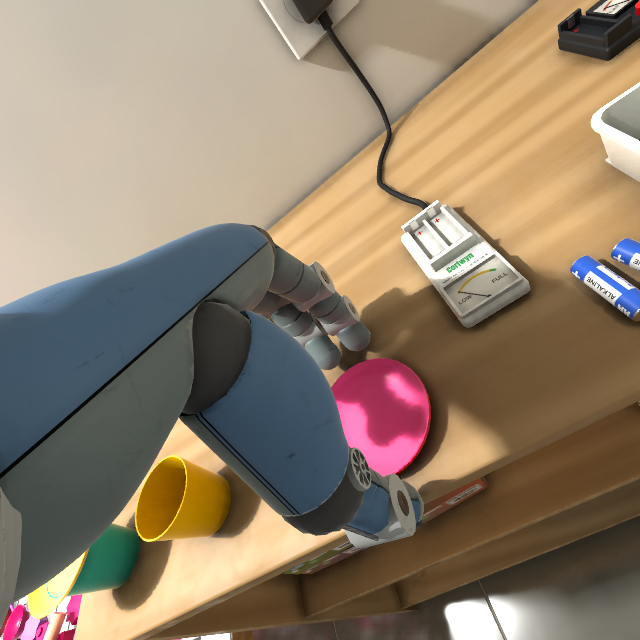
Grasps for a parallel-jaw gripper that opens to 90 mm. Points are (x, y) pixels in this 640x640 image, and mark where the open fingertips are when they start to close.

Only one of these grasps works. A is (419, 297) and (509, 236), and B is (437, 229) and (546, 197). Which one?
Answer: A

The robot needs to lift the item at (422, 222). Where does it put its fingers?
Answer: [[418, 285], [500, 238]]

